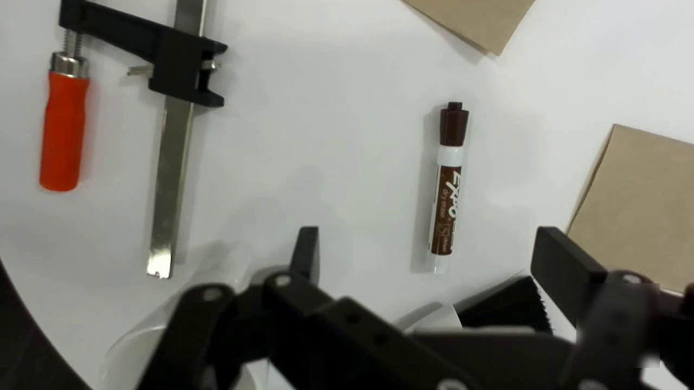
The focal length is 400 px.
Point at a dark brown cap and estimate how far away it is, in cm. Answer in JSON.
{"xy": [454, 115], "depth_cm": 25.6}
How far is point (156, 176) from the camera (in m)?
0.265
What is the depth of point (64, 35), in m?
0.253
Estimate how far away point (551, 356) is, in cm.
8.8
